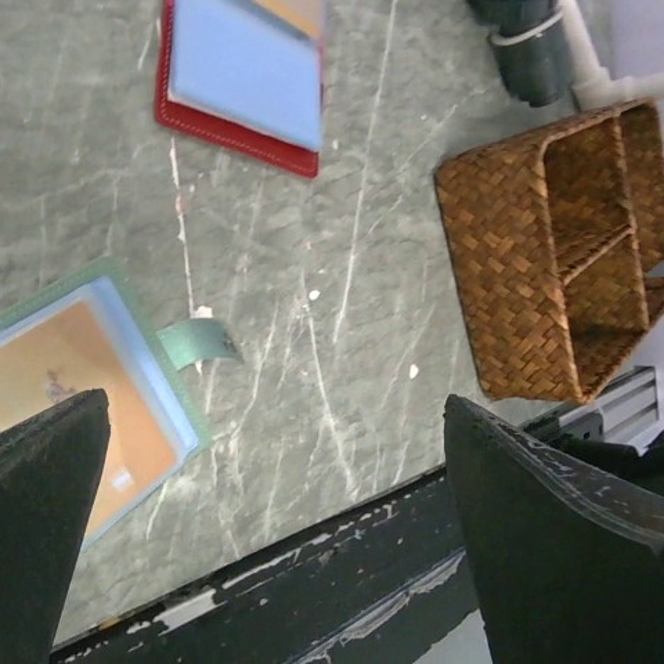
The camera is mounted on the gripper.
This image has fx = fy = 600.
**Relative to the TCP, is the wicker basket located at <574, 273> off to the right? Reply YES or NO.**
YES.

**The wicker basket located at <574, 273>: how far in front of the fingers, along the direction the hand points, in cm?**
Close to 21 centimeters.

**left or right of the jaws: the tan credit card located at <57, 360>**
Going by the photo, left.

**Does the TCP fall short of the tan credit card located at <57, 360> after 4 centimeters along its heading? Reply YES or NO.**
YES.

